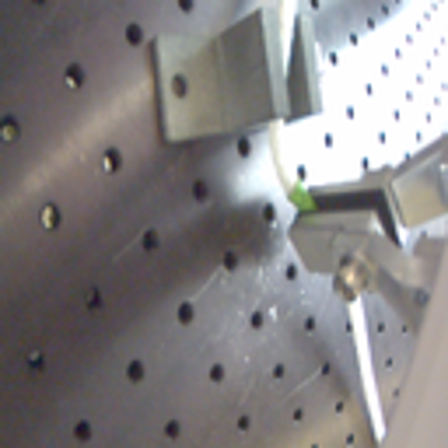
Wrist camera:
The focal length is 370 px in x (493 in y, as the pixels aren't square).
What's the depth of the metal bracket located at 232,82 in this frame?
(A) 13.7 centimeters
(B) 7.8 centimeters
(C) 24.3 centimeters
A
